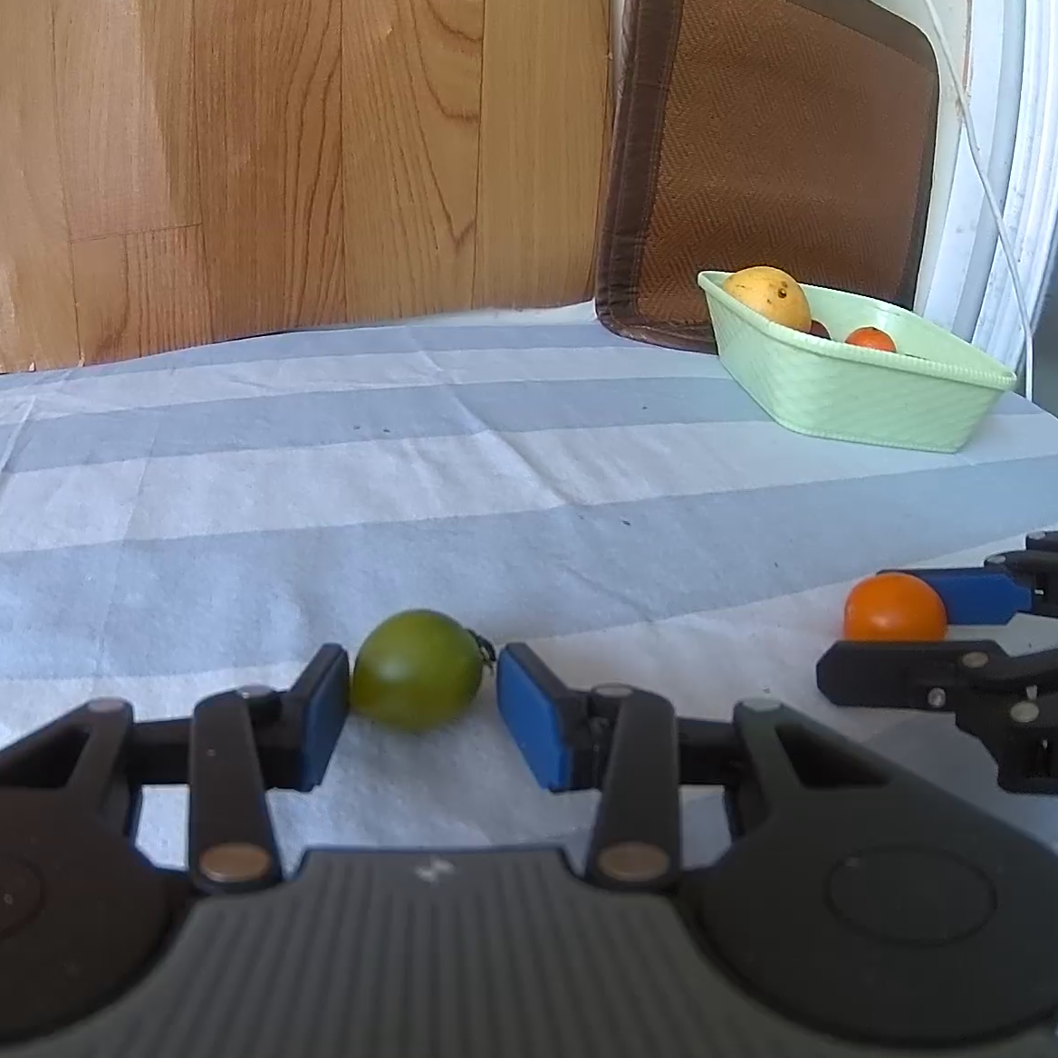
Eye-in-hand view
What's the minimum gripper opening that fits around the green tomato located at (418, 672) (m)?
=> 0.029 metres
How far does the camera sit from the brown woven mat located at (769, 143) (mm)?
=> 421 millimetres
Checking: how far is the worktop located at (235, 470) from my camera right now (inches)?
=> 10.3 inches
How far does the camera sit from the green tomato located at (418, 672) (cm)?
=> 14.8 centimetres
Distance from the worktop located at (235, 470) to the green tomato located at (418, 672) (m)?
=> 0.145 metres
